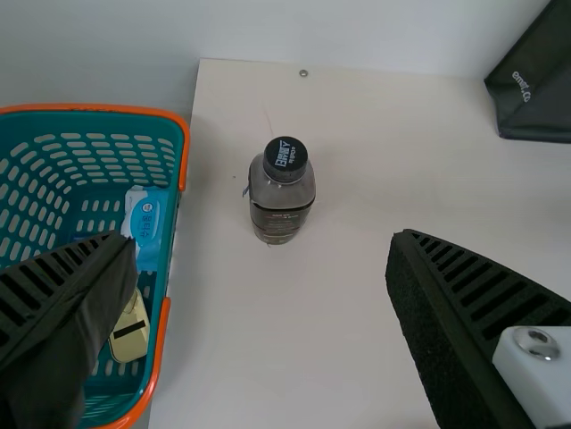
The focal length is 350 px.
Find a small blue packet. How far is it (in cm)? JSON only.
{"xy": [145, 203], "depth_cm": 55.1}
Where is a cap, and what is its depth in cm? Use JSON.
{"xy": [286, 152], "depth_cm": 31.0}
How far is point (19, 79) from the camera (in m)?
0.597
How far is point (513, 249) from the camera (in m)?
0.474
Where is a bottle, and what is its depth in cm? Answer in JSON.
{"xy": [280, 176], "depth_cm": 30.8}
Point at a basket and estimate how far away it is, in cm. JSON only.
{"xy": [72, 158], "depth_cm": 53.0}
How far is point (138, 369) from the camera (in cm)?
49.1
